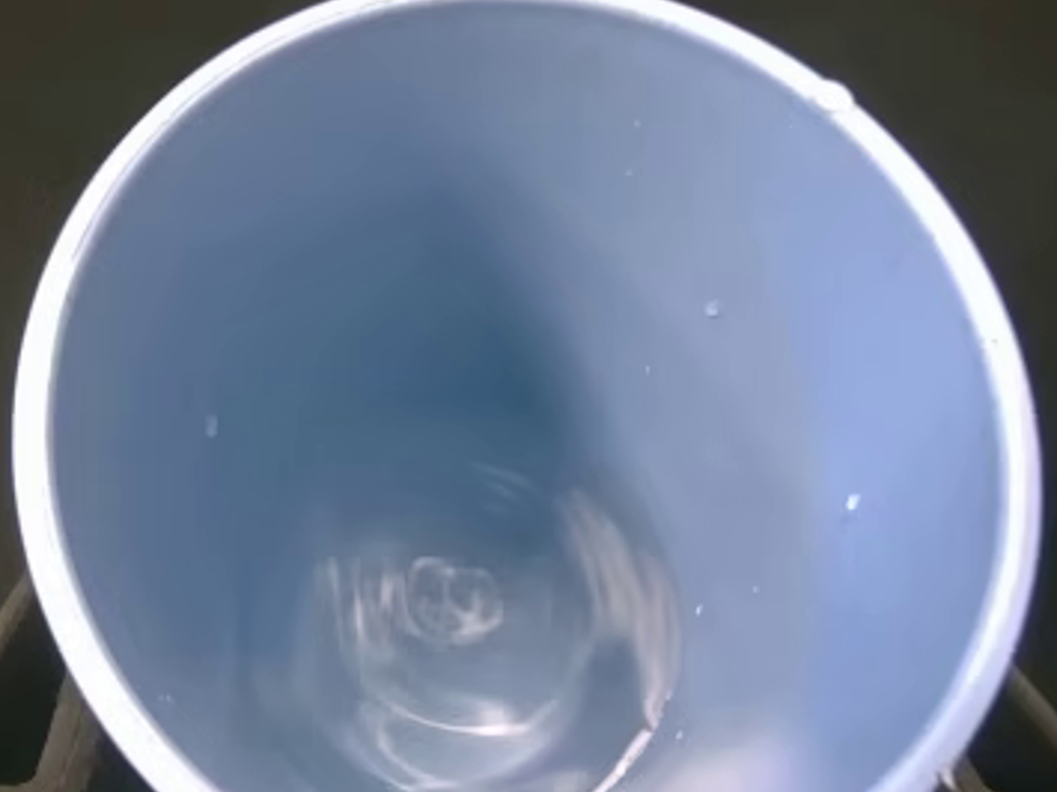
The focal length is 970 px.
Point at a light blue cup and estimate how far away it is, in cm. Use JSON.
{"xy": [558, 710], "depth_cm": 15.1}
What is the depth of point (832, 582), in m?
0.102
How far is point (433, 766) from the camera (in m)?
0.147
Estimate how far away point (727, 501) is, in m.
0.121
